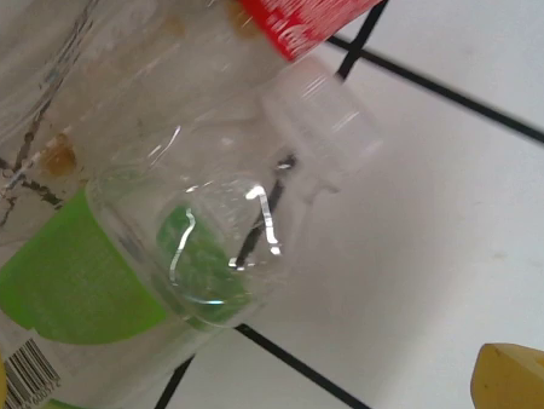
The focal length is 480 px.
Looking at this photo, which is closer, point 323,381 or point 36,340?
point 36,340

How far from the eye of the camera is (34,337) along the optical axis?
0.118m

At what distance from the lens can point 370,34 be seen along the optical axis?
0.494 feet

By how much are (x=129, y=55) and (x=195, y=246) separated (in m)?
0.095

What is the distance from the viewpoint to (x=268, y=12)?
0.346 feet

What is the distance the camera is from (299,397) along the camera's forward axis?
165mm

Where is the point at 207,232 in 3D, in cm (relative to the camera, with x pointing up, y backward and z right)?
(-0.7, -11.0, -1.5)

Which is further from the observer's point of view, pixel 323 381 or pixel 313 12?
pixel 323 381

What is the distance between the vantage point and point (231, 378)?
0.170 metres

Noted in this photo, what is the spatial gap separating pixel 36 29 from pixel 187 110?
0.074 meters

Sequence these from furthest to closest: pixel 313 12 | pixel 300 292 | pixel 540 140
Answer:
pixel 300 292 → pixel 540 140 → pixel 313 12

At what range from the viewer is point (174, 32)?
0.544 feet

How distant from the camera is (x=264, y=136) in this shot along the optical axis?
0.529 feet

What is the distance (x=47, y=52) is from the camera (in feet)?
0.589

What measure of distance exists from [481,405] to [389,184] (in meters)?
0.073

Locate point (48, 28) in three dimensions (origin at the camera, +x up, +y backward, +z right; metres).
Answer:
(0.069, -0.179, -0.088)

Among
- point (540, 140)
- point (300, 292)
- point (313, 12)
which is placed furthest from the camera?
point (300, 292)

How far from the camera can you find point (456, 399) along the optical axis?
6.01 inches

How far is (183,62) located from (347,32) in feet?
0.188

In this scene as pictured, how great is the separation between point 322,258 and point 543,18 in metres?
0.094

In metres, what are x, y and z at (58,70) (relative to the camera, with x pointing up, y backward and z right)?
(0.052, -0.179, -0.083)
